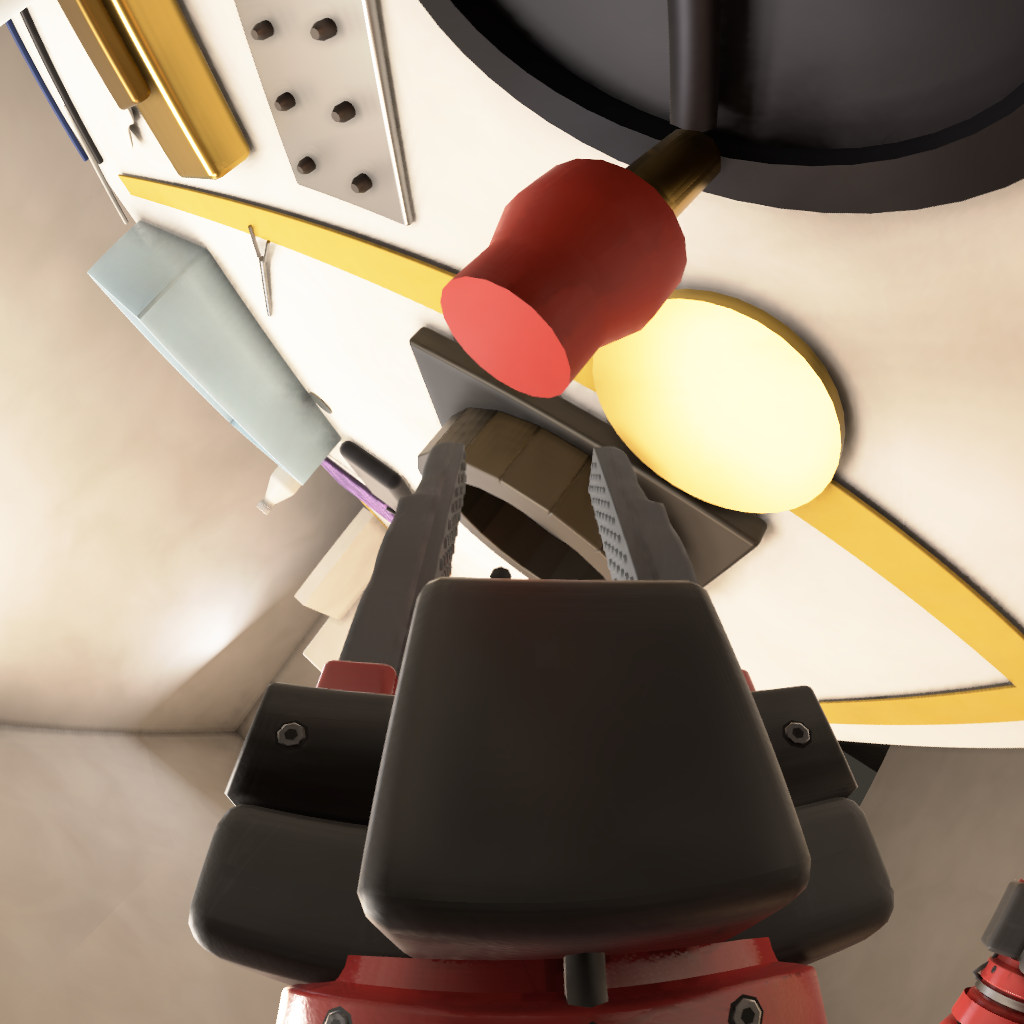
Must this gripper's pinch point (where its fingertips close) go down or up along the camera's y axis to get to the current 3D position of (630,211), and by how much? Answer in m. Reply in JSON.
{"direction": "up", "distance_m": 0.032}

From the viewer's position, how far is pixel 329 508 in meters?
2.469

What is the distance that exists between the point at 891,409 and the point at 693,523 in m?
0.150

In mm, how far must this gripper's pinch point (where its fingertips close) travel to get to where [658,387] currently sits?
82

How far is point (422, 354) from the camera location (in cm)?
32.5

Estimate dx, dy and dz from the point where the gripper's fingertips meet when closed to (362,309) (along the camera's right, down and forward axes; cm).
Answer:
(-12.6, -14.7, 19.8)

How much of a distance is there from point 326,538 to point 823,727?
9.024 ft

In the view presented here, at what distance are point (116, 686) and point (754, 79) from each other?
2.523 meters

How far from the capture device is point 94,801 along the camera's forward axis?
3.971ft

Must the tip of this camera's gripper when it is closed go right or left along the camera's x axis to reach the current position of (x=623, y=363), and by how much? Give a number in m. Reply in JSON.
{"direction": "right", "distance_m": 0.044}

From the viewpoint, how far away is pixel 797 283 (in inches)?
5.23

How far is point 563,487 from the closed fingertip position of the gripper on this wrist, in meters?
0.124

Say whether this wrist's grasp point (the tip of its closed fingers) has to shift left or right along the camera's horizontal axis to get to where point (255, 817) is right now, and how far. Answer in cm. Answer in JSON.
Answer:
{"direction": "left", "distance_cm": 3.5}

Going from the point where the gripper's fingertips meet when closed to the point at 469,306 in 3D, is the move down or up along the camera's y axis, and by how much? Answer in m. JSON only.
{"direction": "up", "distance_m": 0.017}

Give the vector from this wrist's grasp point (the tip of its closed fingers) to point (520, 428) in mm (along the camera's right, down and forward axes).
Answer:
(0, -37, 141)

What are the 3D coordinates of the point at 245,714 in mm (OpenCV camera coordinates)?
(-1733, 1317, 2739)

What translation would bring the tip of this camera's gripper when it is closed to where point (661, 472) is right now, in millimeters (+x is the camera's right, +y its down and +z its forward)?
(74, -6, 88)

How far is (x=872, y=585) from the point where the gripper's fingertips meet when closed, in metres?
0.218

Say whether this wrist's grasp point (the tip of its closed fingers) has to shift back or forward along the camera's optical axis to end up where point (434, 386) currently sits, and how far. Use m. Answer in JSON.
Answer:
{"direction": "forward", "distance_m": 0.193}

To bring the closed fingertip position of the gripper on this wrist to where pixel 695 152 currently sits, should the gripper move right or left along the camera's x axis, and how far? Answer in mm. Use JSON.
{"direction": "right", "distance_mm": 36}
